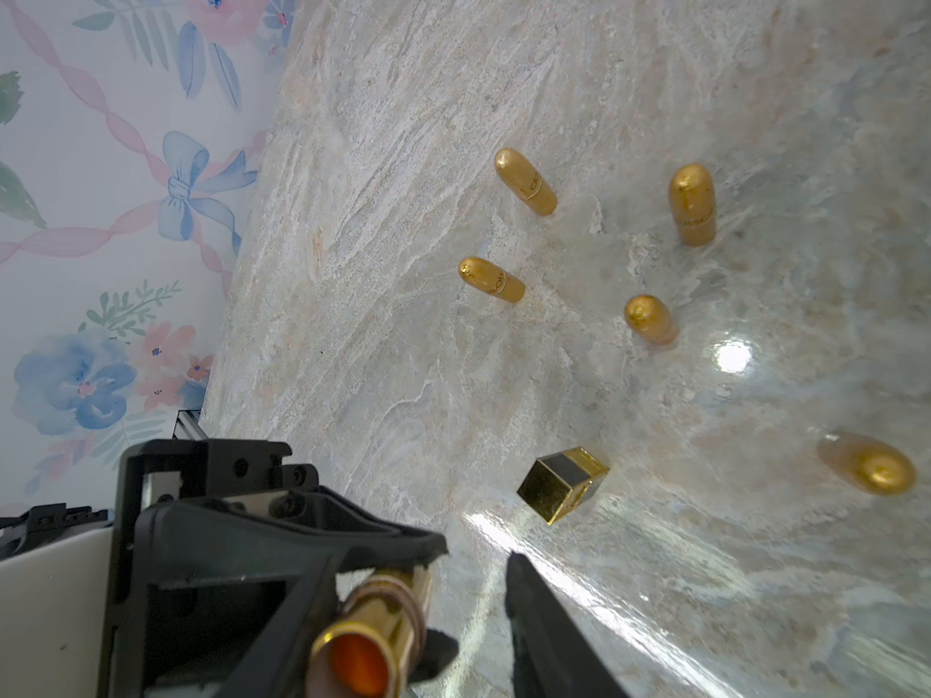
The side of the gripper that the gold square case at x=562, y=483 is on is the right.
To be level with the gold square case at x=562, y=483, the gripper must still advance 0.09 m.
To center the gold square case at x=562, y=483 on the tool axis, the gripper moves 0.07 m to the right and 0.06 m down.
